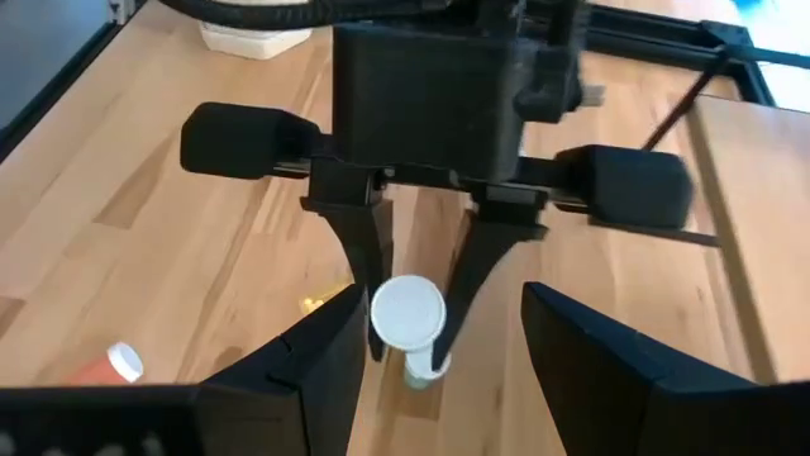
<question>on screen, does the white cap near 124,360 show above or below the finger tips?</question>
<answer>below</answer>
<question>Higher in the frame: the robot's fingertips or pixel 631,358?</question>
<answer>the robot's fingertips</answer>
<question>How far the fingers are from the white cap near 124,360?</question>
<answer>263 mm</answer>
